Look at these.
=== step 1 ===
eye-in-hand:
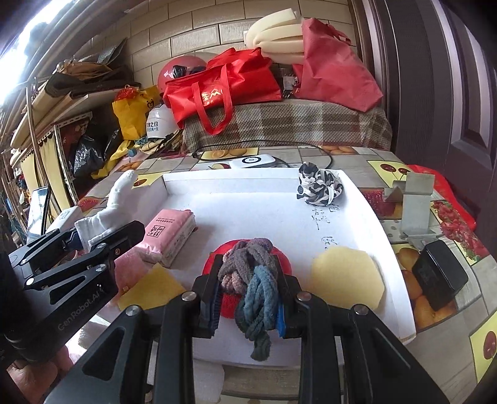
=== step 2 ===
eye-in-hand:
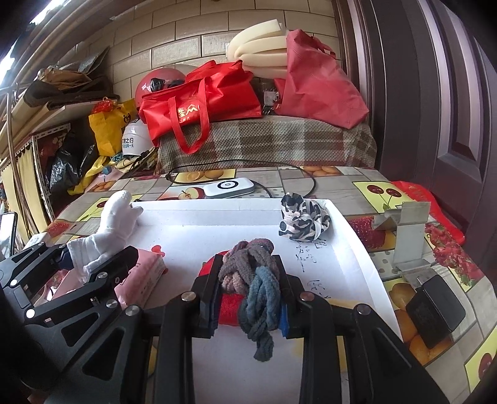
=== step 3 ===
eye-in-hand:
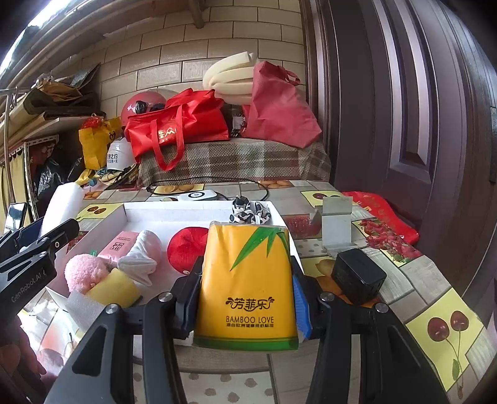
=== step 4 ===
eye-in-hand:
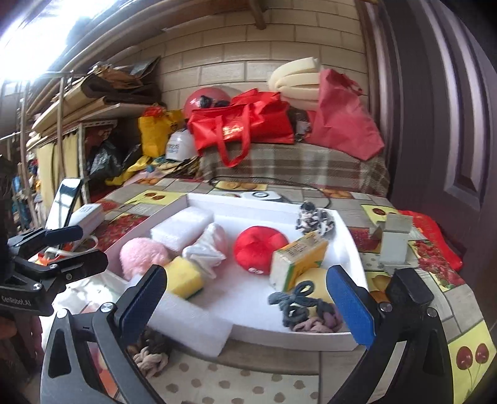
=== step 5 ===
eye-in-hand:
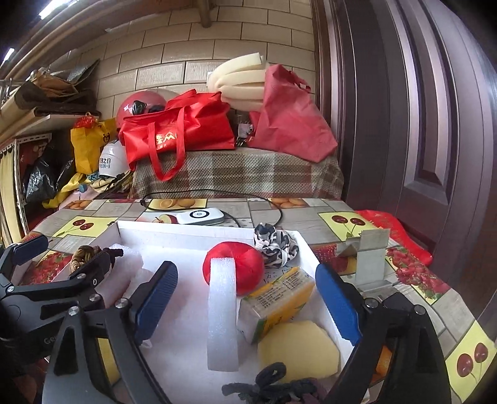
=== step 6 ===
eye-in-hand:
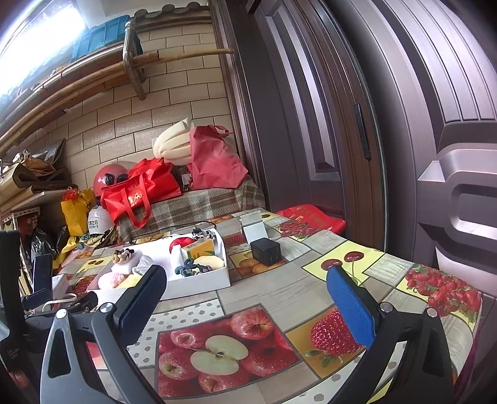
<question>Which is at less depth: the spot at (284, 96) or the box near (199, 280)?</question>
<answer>Out of the spot at (284, 96) and the box near (199, 280), closest to the camera is the box near (199, 280).</answer>
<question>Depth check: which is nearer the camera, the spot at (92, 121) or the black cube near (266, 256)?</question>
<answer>In this photo, of the spot at (92, 121) and the black cube near (266, 256), the one closer to the camera is the black cube near (266, 256).</answer>
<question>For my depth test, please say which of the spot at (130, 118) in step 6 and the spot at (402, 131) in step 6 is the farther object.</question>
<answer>Of the two, the spot at (130, 118) in step 6 and the spot at (402, 131) in step 6, the farther is the spot at (130, 118) in step 6.</answer>
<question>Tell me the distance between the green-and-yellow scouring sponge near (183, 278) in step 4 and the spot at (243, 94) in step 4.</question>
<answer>The distance separating the green-and-yellow scouring sponge near (183, 278) in step 4 and the spot at (243, 94) in step 4 is roughly 28.0 inches.</answer>
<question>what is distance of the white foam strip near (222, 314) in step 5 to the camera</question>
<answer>The estimated depth of the white foam strip near (222, 314) in step 5 from the camera is 4.5 inches.</answer>
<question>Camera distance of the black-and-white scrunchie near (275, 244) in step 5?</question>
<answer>The camera is separated from the black-and-white scrunchie near (275, 244) in step 5 by 9.5 inches.</answer>
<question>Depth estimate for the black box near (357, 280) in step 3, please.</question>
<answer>The black box near (357, 280) in step 3 appears at a camera distance of 6.7 inches.</answer>
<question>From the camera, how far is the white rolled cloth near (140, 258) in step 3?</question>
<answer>The depth at the white rolled cloth near (140, 258) in step 3 is 7.4 inches.</answer>
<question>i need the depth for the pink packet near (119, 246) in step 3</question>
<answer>From where the picture was taken, the pink packet near (119, 246) in step 3 is about 8.5 inches away.</answer>
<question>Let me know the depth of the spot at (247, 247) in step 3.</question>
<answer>The spot at (247, 247) in step 3 lies at roughly 3.9 inches from the camera.</answer>
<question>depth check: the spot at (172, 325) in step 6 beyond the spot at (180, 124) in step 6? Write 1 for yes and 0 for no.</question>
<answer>0</answer>
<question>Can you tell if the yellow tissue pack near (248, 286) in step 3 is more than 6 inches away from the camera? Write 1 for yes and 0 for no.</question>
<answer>0</answer>
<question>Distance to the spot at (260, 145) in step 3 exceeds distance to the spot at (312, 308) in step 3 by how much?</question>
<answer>The distance from the camera to the spot at (260, 145) in step 3 minus the distance to the spot at (312, 308) in step 3 comes out to 21.7 inches.</answer>
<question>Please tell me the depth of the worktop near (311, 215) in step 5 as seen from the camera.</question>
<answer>Seen from the camera, the worktop near (311, 215) in step 5 lies at a depth of 16.5 inches.</answer>
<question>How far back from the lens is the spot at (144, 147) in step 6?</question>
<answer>The range from the camera to the spot at (144, 147) in step 6 is 40.7 inches.</answer>
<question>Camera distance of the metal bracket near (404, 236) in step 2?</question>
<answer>From the lens, the metal bracket near (404, 236) in step 2 is about 6.7 inches away.</answer>
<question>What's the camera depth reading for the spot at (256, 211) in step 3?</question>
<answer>The spot at (256, 211) in step 3 appears at a camera distance of 12.8 inches.</answer>
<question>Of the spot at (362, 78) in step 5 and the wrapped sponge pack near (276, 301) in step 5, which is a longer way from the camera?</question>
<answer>Depth comparison of the spot at (362, 78) in step 5 and the wrapped sponge pack near (276, 301) in step 5: the farther is the spot at (362, 78) in step 5.</answer>
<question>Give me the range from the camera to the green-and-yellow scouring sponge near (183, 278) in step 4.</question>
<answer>The distance from the camera to the green-and-yellow scouring sponge near (183, 278) in step 4 is 7.1 inches.</answer>
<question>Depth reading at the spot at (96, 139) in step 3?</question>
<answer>The camera's distance to the spot at (96, 139) in step 3 comes out to 24.8 inches.</answer>
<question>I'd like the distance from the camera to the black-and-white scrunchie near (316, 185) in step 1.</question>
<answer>The camera sees the black-and-white scrunchie near (316, 185) in step 1 at a depth of 9.0 inches.</answer>
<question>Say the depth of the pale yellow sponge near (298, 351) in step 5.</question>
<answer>The pale yellow sponge near (298, 351) in step 5 lies at roughly 4.4 inches from the camera.</answer>
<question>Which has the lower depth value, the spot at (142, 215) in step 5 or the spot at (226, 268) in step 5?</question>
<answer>Of the spot at (142, 215) in step 5 and the spot at (226, 268) in step 5, nearest the camera position is the spot at (226, 268) in step 5.</answer>
